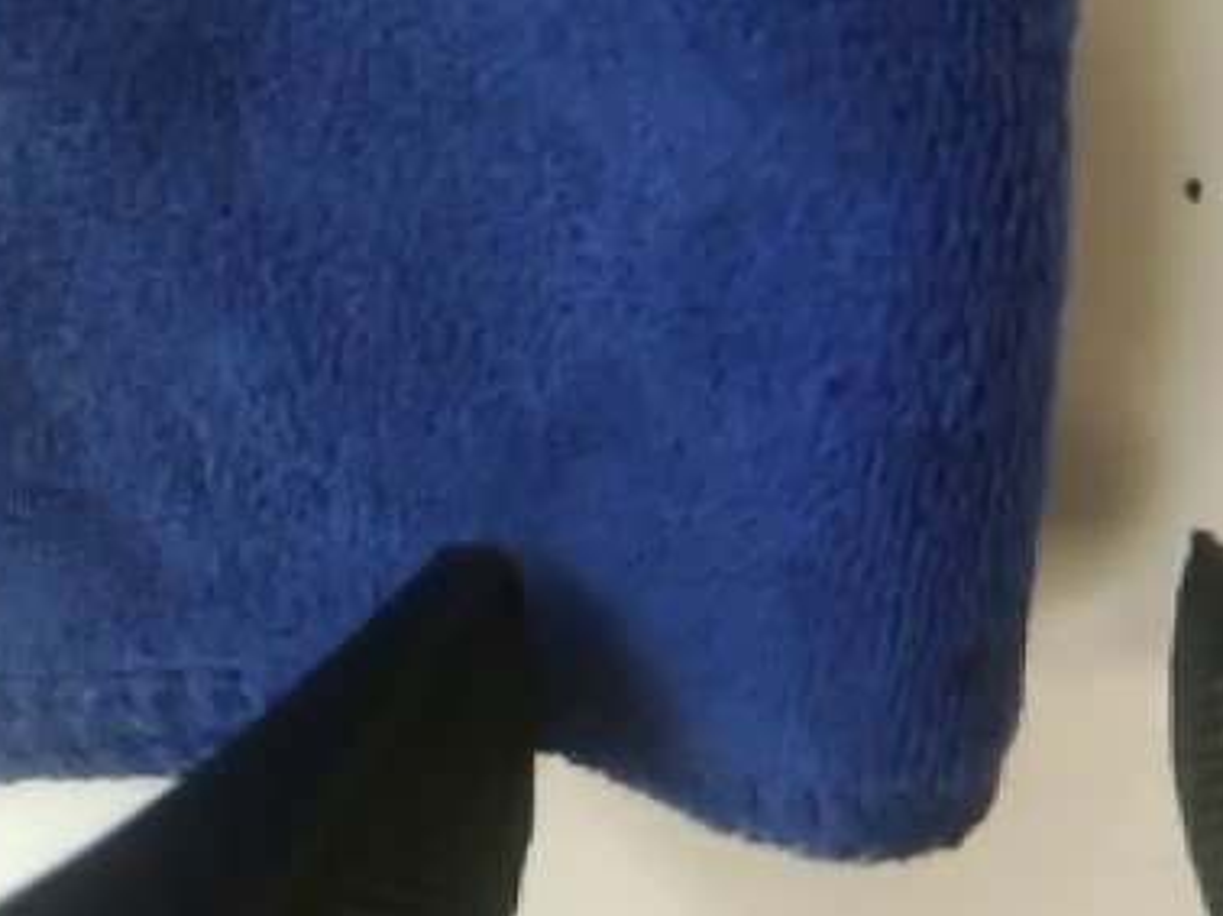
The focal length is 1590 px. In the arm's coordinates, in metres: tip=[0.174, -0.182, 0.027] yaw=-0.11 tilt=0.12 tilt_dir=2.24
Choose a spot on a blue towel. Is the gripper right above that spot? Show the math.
Blue towel: pixel (435, 8)
Spot straight below the gripper: (851, 660)
Offset right in the image: about -0.031 m
Offset up in the image: about 0.047 m
Image right, in the arm's axes = (cos(yaw), sin(yaw)) = (cos(-0.11), sin(-0.11)) = (0.994, -0.110)
Image up, in the arm's axes = (-sin(yaw), cos(yaw)) = (0.110, 0.994)
Move = offset right * image right + offset up * image up = -0.031 * (0.994, -0.110) + 0.047 * (0.110, 0.994) = (-0.026, 0.050) m
Target = tip + move = (0.174, -0.182) + (-0.026, 0.050) = (0.148, -0.132) m
Length of the move = sqrt((-0.026)^2 + 0.050^2) = 0.056 m
Lined up (within 0.02 m)? 0.056 >= 0.02, so no
